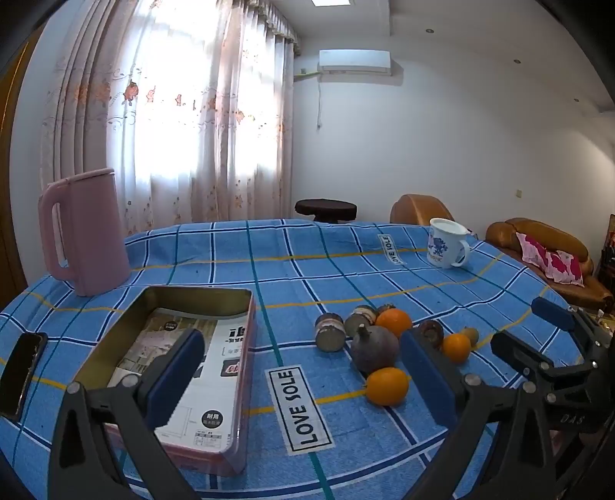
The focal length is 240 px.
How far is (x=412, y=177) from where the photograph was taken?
2.239m

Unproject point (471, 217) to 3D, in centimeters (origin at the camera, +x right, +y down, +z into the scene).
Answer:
(197.0, -52.9, 215.1)

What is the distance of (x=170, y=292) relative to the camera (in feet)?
0.922

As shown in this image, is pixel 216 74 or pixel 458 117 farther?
pixel 458 117

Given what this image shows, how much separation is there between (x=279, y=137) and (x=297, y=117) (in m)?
0.496

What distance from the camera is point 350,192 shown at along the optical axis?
2504mm

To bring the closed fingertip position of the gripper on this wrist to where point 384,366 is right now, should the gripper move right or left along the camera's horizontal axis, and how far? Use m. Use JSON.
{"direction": "right", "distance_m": 0.080}

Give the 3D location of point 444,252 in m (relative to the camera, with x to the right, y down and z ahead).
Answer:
(0.325, -0.023, 0.459)

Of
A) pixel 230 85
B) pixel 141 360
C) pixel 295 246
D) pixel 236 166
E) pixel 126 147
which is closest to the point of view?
pixel 141 360

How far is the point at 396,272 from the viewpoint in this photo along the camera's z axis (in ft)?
1.431

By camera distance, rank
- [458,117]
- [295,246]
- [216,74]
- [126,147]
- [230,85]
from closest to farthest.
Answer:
1. [295,246]
2. [126,147]
3. [216,74]
4. [230,85]
5. [458,117]

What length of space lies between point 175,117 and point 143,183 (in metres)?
0.419

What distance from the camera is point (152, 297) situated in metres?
0.273

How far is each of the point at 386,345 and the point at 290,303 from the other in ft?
0.530

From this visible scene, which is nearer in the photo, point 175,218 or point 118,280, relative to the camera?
point 118,280

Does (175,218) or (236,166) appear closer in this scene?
(175,218)

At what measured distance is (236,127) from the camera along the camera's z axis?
148.7 centimetres

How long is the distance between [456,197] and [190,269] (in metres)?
2.714

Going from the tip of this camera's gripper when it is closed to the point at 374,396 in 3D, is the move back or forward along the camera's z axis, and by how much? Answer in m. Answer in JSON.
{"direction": "forward", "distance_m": 0.039}

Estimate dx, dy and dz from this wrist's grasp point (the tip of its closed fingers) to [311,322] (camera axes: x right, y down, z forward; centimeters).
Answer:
(1.4, 4.0, 16.0)

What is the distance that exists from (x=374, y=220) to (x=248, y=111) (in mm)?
1735

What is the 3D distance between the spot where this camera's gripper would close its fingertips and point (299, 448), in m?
0.106

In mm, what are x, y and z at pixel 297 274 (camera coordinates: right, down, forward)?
(-5, 19, 414)

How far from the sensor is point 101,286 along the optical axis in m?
0.302

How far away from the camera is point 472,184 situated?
2.020m

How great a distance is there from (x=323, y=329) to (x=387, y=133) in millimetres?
2578

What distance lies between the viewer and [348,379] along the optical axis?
0.678 feet
